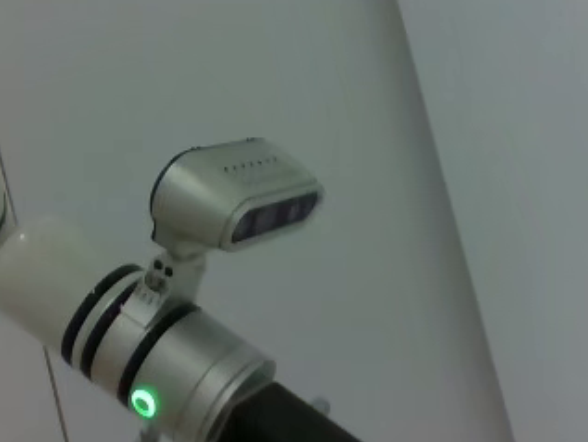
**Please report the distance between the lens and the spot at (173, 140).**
98.7 cm

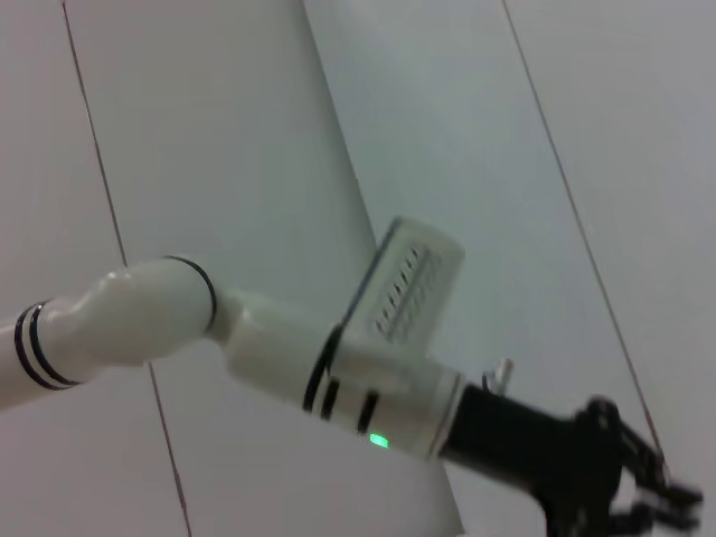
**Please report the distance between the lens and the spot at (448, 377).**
43.0 cm

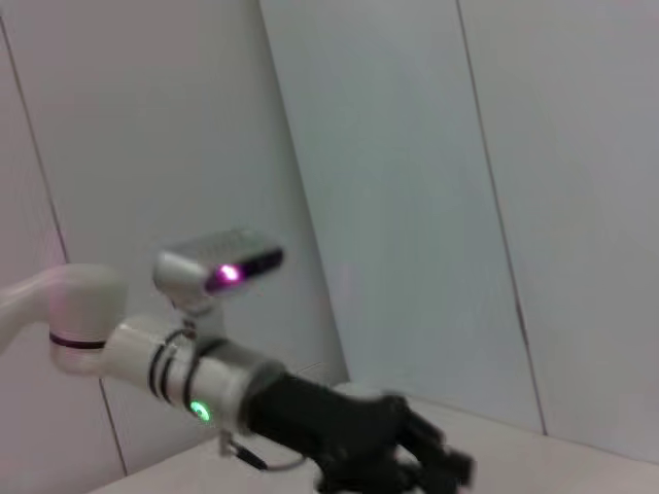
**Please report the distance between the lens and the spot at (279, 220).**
105.9 cm

